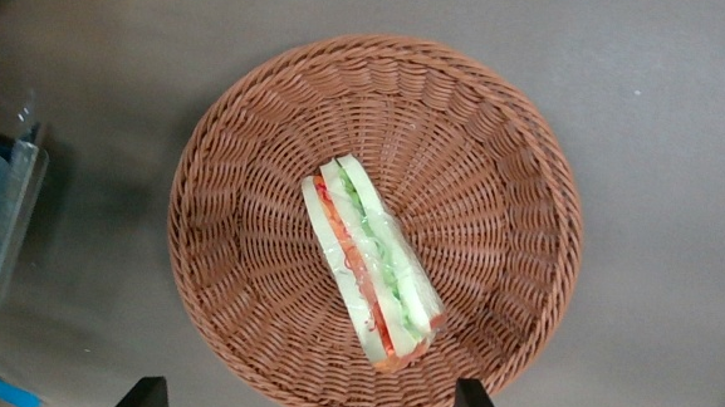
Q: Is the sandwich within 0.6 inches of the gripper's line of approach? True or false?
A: false
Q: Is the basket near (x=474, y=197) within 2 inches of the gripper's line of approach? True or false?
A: false
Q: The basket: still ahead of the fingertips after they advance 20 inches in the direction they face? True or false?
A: false
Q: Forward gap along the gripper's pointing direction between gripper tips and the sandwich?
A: 5.8 inches
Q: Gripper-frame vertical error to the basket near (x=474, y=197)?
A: up 1.6 inches
